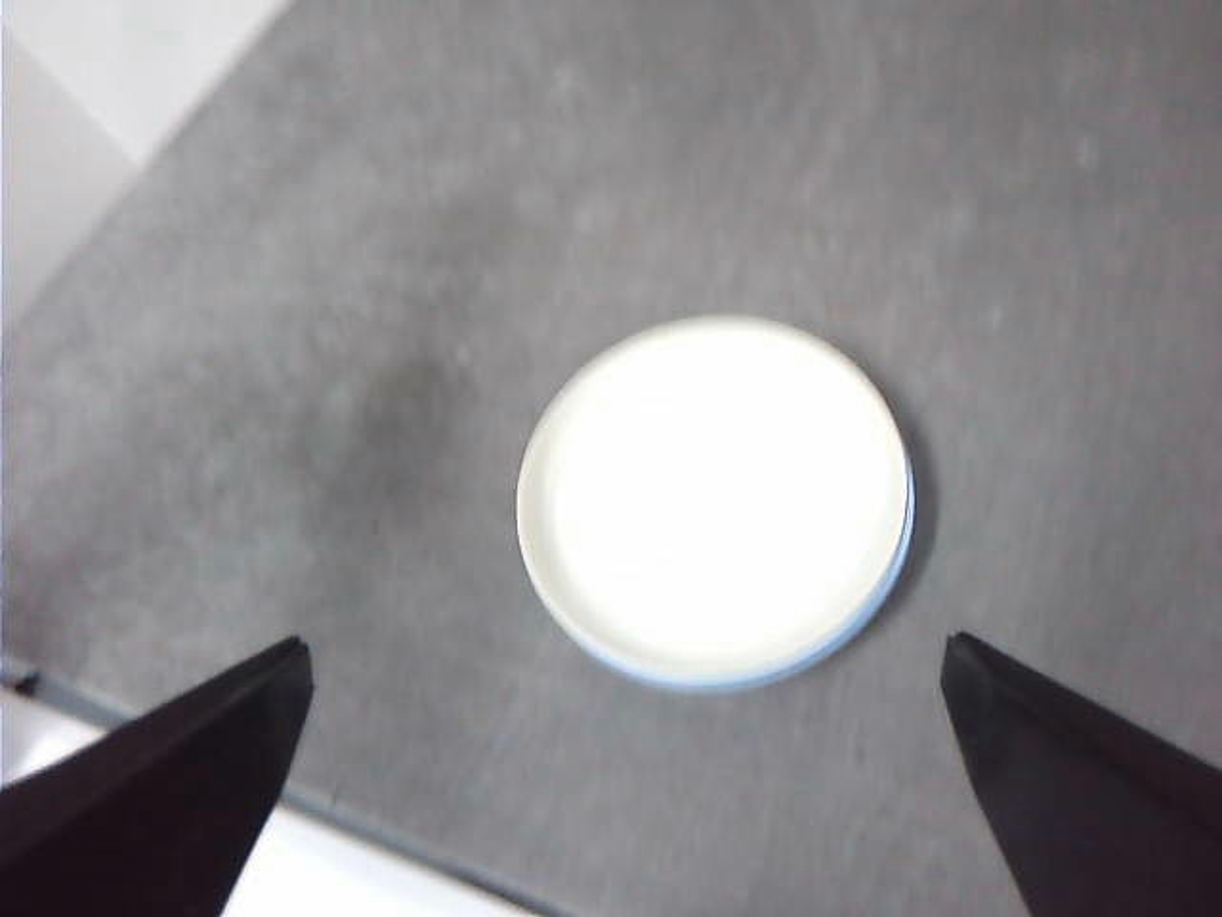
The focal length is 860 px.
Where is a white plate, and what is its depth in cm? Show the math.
Position in the image: (711, 497)
Opposite edges: (516, 504), (913, 504)
Apparent span = 913 - 516 = 397 px
Real span: about 21.2 cm
Depth = focal length * real span / apparent span = 860 * 21.2 / 397 = 45.9 cm
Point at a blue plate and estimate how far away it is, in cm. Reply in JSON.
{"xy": [879, 593], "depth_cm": 40.4}
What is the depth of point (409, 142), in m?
0.73
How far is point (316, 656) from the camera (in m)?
0.50
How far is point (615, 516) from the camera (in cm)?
47.7
